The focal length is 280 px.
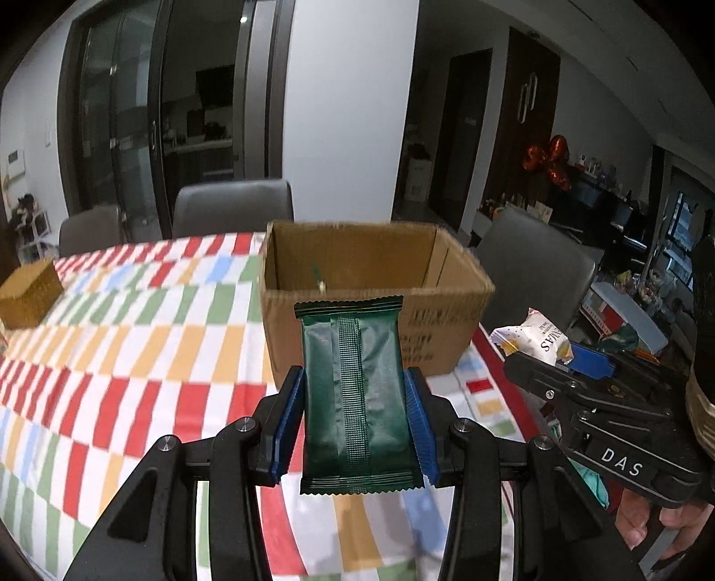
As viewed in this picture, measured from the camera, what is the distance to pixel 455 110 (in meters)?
2.56

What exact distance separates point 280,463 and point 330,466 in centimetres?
3.6

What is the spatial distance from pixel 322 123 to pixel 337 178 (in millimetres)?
298

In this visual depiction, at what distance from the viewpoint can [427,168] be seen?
10.286ft

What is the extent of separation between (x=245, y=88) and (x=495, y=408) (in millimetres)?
1722

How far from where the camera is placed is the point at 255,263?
53.1cm

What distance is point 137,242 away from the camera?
54.52 inches

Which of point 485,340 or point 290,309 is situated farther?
point 485,340

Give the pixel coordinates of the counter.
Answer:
[112, 358]

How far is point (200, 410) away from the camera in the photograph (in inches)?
10.65

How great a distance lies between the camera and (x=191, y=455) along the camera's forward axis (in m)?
0.07

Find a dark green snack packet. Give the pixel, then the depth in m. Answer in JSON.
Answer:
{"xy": [355, 398], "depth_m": 0.109}

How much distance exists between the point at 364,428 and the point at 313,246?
28.1 centimetres

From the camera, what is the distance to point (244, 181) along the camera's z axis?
700 mm

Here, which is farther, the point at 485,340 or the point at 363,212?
the point at 363,212

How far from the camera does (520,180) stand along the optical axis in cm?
207.7

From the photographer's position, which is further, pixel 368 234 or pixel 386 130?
pixel 386 130

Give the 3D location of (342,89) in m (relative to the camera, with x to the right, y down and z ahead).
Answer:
(-0.053, -1.005, 0.996)

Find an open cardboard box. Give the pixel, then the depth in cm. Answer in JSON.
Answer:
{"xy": [358, 277], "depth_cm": 39.4}

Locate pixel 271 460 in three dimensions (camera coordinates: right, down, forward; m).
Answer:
(-0.023, 0.044, 0.067)
